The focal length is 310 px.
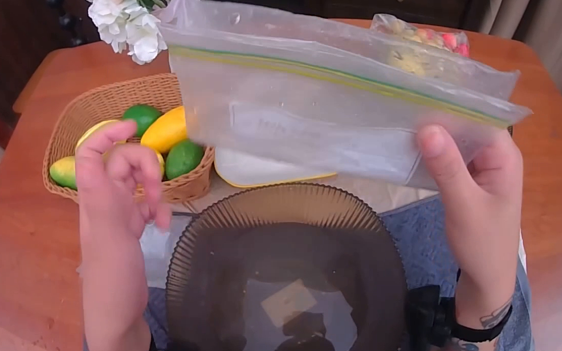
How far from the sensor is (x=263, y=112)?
0.539 feet

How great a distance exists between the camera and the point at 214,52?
0.442 ft

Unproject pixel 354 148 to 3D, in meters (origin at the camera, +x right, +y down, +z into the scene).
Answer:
(0.042, -0.015, 0.177)

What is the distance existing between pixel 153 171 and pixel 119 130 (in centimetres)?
3.7

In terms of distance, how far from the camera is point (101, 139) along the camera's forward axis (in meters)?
0.183

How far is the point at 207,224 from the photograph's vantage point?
1.189 feet

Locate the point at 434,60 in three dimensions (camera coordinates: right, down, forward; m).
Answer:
(0.067, -0.048, 0.117)

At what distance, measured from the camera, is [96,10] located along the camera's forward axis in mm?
353

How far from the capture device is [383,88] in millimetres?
132

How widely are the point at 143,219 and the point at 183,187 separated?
0.503 feet

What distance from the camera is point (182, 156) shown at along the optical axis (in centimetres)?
40.9

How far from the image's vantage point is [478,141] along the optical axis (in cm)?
14.9

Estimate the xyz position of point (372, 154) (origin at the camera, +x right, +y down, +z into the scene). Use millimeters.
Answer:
(54, -12, 179)

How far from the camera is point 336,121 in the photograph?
0.158 meters

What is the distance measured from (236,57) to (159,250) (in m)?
0.337
